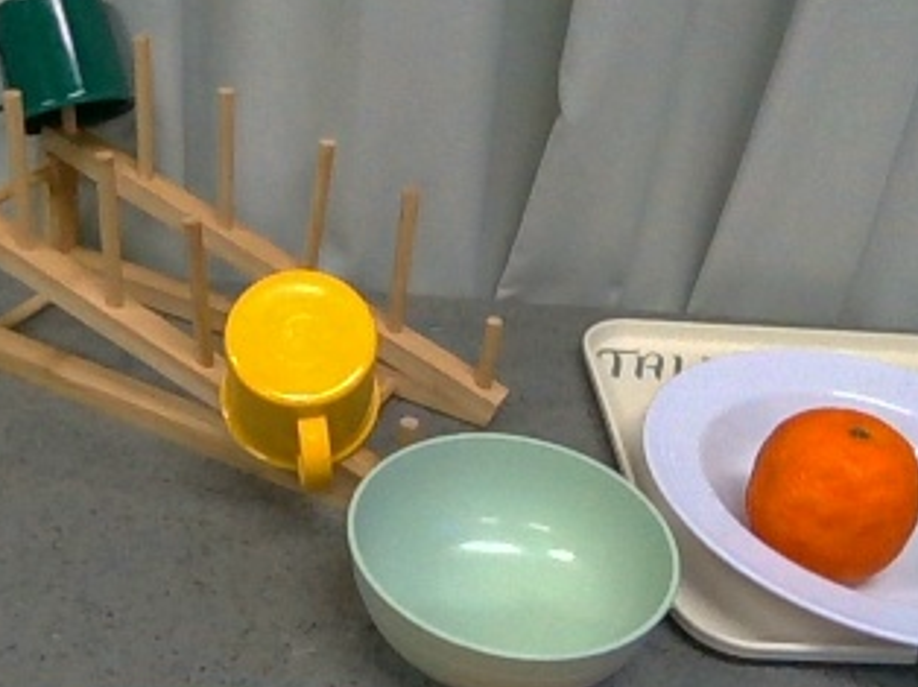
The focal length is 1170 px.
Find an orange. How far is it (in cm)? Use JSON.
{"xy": [834, 486], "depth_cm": 51.5}
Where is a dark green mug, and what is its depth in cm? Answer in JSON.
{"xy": [57, 48], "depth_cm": 65.6}
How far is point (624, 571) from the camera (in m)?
0.505
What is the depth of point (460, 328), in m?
0.737
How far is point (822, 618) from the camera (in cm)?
49.5
